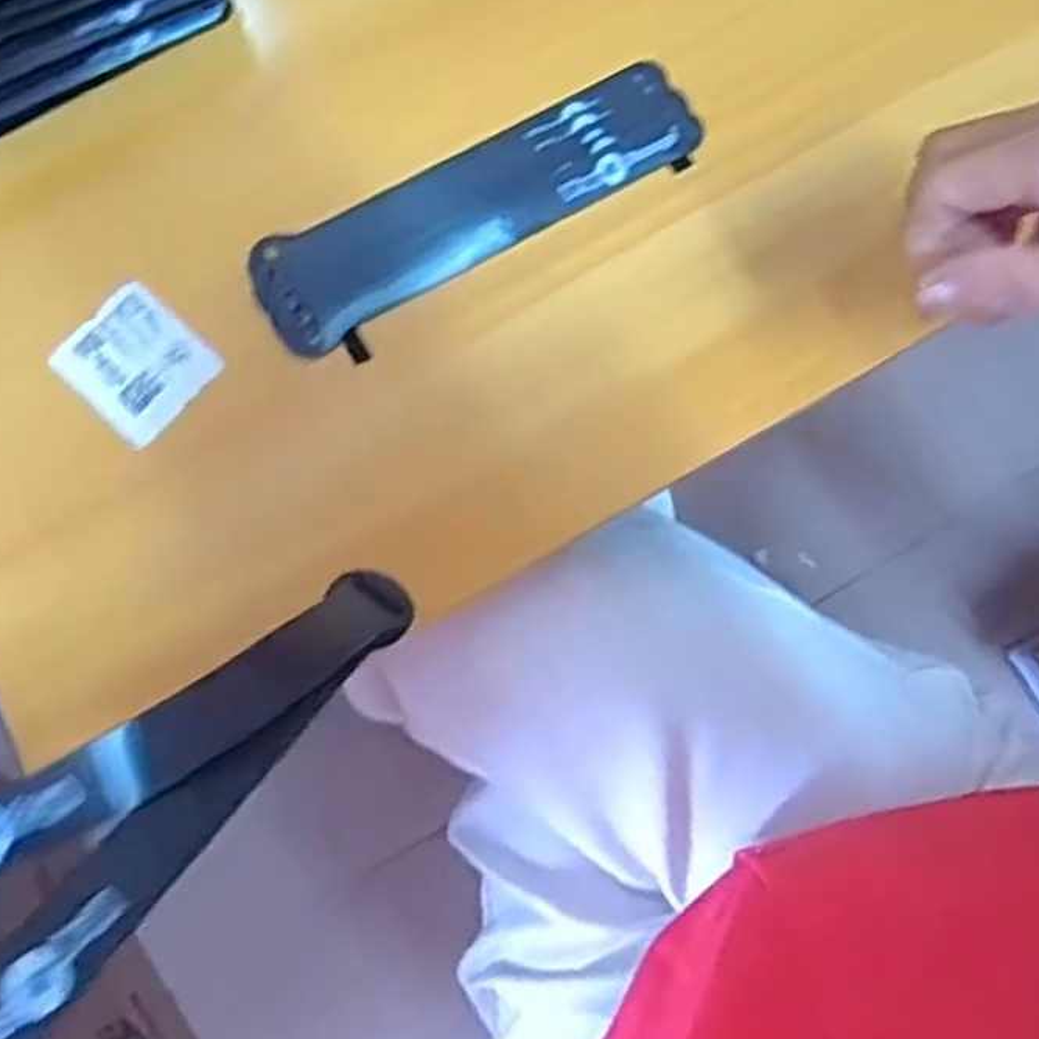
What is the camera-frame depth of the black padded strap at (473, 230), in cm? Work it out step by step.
Edges: (265, 319), (698, 117)
Actual size parallel to the image plane: about 20.5 cm
Size in pixels = sqrt((698 - 265)^2 + (319 - 117)^2) = 478 px
Focal length: about 1120 px
Distance = focal length * actual size / size in pixels = 1120 * 20.5 / 478 = 48.0 cm
